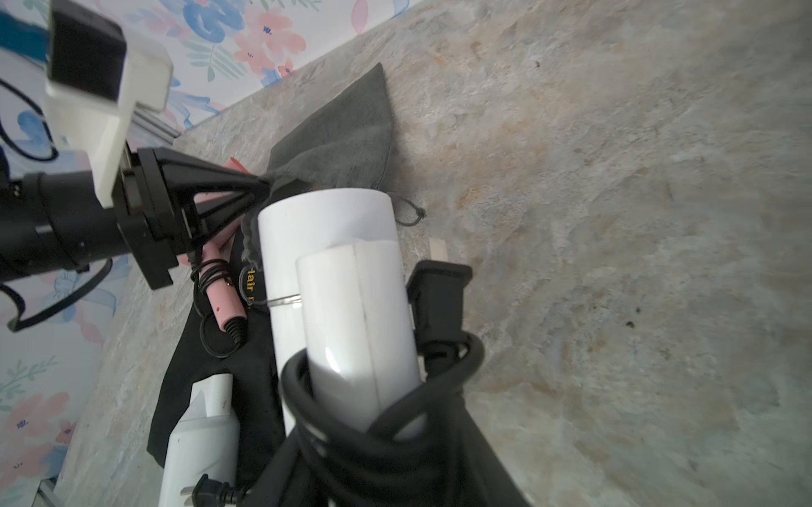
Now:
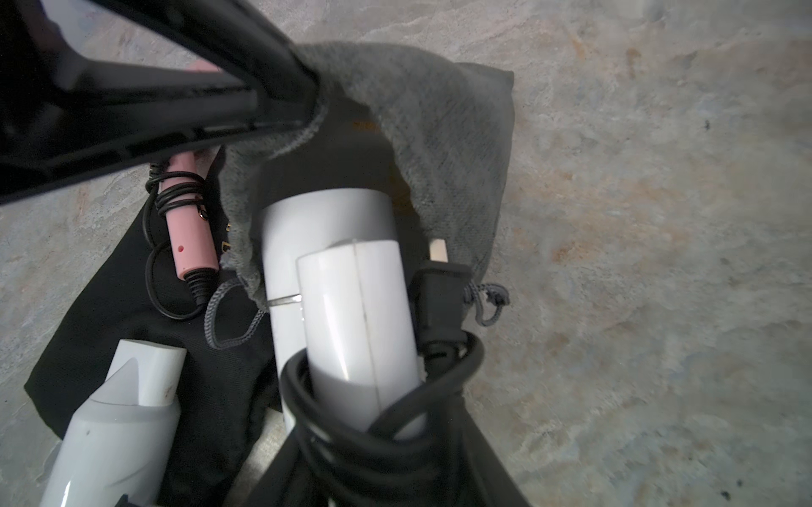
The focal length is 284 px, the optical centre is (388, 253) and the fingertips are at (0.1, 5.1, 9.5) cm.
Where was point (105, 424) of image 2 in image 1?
[188, 432]
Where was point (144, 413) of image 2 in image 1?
[212, 422]
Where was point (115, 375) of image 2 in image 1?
[191, 404]
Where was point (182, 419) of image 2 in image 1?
[242, 428]
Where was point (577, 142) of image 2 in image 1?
[454, 120]
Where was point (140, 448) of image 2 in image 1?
[214, 446]
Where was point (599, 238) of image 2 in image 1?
[485, 177]
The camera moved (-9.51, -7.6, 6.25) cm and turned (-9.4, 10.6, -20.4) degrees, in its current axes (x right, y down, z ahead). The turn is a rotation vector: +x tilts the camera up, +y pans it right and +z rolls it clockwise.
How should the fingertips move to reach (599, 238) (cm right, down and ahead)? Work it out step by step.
Same point in image 1: (485, 177)
Lens distortion: small
Without the rotation = (485, 177) rotated by (9.4, -10.6, 20.4) degrees = (461, 161)
Shift in x = 461 − 599 = -138 px
Pixels from centre = 461 − 388 = 73 px
Depth = (focal length × move right − pixels from centre × move ahead) / shift = (284 × (-9.51) − 73 × 6.25) / (-138) = (-2700.84 − 456.25) / (-138) = -3157.09 / (-138) = 22.9 cm
Right of the camera = (x − centre x) × depth / focal length = (599 − 388) × 22.9 / 284 = 17.0 cm
Down from the camera = (y − centre y) × depth / focal length = (238 − 253) × 22.9 / 284 = -1.2 cm
Offset = (right, down, depth) − fingertips = (17.0, -1.2, 22.9) − (0.1, 5.1, 9.5) = (16.9, -6.3, 13.4) cm
Is that point where the fingertips would close? no
